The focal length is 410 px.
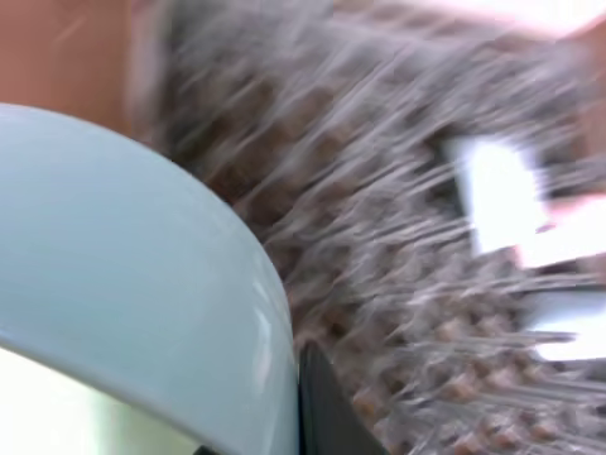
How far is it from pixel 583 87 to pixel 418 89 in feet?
0.734

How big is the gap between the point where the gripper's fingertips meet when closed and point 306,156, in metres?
0.309

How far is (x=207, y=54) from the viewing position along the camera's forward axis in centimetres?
38.9

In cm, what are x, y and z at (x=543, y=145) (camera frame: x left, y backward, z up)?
(-25.2, -43.5, 8.5)

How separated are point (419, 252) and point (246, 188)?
17.5 cm

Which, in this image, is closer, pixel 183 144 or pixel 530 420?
pixel 183 144

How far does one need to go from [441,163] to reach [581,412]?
29.3 centimetres

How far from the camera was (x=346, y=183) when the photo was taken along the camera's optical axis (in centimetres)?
39.0

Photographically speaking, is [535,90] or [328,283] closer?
[328,283]

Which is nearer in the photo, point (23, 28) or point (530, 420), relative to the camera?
point (23, 28)

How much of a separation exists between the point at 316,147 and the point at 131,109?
16.9 centimetres

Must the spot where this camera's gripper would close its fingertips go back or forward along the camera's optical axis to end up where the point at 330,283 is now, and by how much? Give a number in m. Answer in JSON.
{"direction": "forward", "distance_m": 0.287}

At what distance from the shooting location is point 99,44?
1.174 feet

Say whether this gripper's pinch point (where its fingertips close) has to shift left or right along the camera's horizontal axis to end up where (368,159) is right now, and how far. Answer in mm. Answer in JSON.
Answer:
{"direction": "right", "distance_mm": 65}

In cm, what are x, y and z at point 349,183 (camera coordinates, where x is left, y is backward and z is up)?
(-4.3, -39.1, 4.1)

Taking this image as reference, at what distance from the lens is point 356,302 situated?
387 millimetres

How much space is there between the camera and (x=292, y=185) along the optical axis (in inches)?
15.04

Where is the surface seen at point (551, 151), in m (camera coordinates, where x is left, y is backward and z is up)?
(-0.262, -0.439, 0.081)

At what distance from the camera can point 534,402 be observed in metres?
0.425

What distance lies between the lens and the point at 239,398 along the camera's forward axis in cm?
6.6

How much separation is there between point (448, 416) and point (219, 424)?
0.403 metres

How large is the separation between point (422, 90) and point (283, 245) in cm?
19.9

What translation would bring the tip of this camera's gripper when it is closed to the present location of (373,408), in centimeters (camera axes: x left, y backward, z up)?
(-6.7, -27.9, -13.0)

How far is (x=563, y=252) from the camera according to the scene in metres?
0.430

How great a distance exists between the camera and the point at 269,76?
38.8 centimetres
